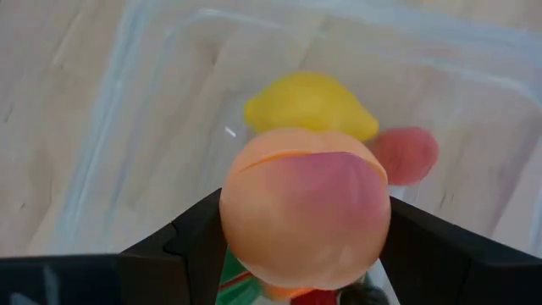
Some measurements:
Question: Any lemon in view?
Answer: yes

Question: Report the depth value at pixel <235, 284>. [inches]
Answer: 5 inches

